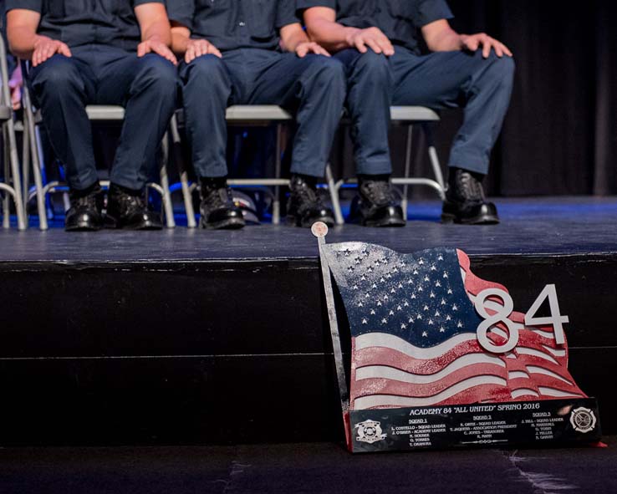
[INFO] distance from point (79,289) to the black dress shoe at pixel (130,211): 1.24 m
[INFO] distance from the commemorative plaque at pixel (448,354) to the folding chair at pixel (250,121): 1.73 m
[INFO] distance from the flagpole at pixel (331,315) to the navy uniform trousers at pixel (430,93): 1.75 m
[INFO] distance from point (203,297) to point (549,415): 0.86 m
[INFO] depth order the folding chair at pixel (250,121) vs the commemorative plaque at pixel (448,354) - farther: The folding chair
[INFO] depth gap the navy uniform trousers at pixel (430,93) vs point (203,297): 1.53 m
